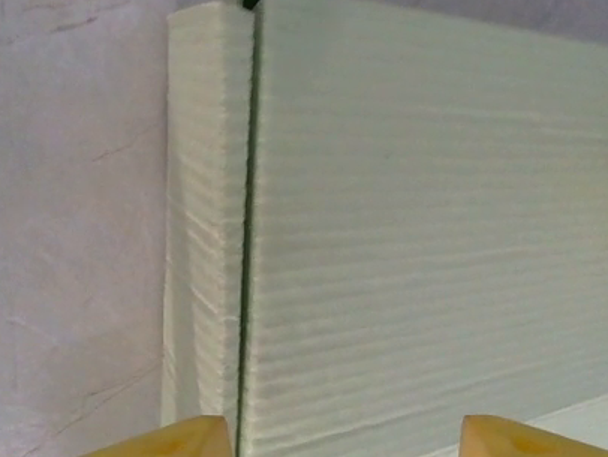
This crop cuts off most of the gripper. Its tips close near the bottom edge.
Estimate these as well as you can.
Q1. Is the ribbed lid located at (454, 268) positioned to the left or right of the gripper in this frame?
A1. right

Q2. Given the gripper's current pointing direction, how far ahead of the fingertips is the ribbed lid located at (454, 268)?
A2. ~1.9 inches

